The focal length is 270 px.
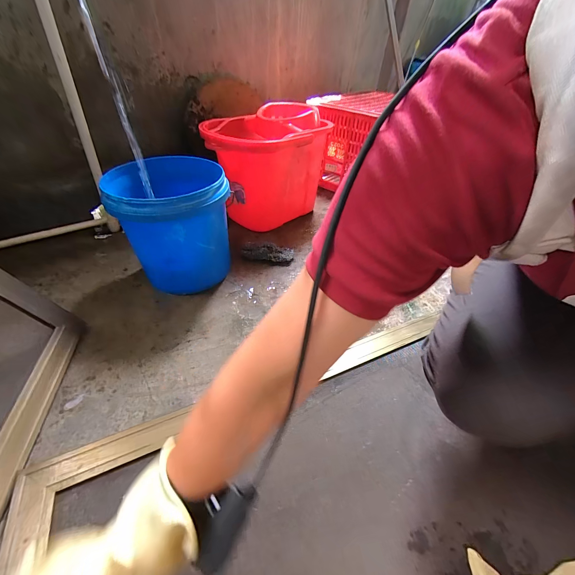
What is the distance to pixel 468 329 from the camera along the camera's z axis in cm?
28.7

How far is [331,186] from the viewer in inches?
52.04

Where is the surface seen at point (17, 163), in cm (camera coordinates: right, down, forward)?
(-77.8, -35.8, 77.4)

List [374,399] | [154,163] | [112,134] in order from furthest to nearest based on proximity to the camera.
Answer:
1. [112,134]
2. [154,163]
3. [374,399]

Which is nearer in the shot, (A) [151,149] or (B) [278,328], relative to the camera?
(B) [278,328]

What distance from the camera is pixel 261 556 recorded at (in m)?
0.340

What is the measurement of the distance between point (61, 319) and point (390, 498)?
0.670m

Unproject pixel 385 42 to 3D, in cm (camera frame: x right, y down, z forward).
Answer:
(60.7, -151.2, 165.8)

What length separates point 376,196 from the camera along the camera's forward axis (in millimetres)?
158

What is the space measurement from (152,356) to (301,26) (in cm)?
157.6

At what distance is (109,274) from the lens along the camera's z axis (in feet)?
2.458

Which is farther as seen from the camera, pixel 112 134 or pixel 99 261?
pixel 112 134

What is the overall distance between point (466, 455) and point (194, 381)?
489mm

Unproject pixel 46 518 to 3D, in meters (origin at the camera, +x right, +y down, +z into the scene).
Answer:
(-0.308, 0.295, 0.343)

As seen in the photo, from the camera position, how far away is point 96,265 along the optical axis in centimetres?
77.4

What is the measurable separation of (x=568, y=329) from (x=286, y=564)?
0.423m

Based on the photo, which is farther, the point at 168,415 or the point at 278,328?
the point at 168,415

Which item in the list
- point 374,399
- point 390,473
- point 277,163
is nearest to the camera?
point 390,473

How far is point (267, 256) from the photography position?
80.9cm

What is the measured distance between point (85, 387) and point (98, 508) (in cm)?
21.4

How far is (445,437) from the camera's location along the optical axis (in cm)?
46.1

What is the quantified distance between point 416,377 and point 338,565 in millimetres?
323

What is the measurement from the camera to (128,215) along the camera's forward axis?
20.72 inches
